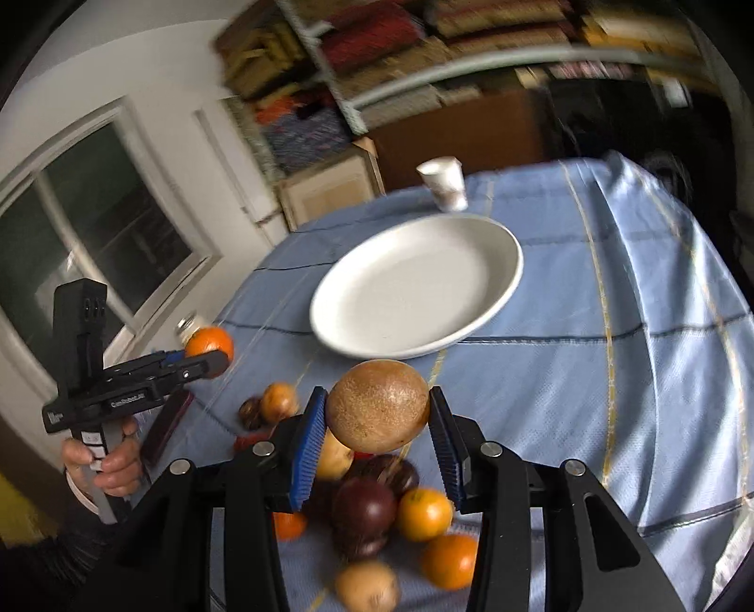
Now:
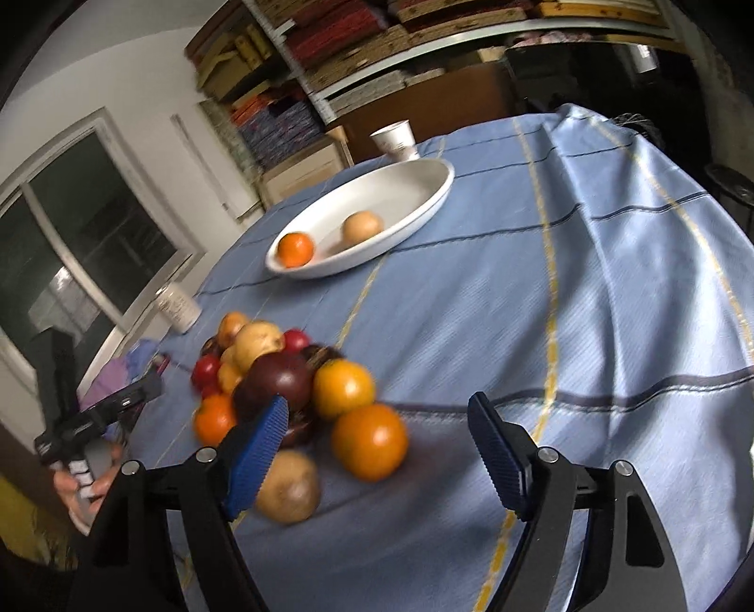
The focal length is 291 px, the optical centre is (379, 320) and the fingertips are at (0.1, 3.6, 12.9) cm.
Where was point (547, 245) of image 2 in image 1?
[610, 365]
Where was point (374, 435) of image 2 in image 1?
[461, 563]
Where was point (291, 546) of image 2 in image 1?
out of view
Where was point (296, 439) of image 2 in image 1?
[376, 550]
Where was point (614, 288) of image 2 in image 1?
[659, 424]
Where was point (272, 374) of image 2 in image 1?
[361, 505]
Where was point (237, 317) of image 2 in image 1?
[285, 391]
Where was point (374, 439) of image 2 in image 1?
[460, 566]
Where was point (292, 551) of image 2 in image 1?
out of view
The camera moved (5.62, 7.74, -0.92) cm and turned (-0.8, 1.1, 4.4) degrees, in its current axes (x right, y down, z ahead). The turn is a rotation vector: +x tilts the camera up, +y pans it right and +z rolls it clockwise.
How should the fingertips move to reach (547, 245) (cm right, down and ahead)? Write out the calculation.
In image 1: (610, 365)
Lens distortion: too large to triangulate
Depth by eye ≈ 19.2 cm
Right of the camera ≈ 13.0 cm
Down from the camera ≈ -5.8 cm
From the fingertips = (right, down, depth) - fingertips = (13.0, -5.8, 19.2) - (0.1, 3.6, 12.9) = (12.9, -9.4, 6.3) cm
Is that point where the fingertips would close? no
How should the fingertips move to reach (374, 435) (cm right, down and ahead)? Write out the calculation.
In image 1: (461, 563)
Lens distortion: too large to triangulate
Depth by eye ≈ 12.2 cm
Right of the camera ≈ -0.2 cm
Down from the camera ≈ 5.1 cm
From the fingertips = (right, down, depth) - fingertips = (-0.2, 5.1, 12.2) - (0.1, 3.6, 12.9) = (-0.3, 1.5, -0.7) cm
Is that point where the fingertips would close? maybe
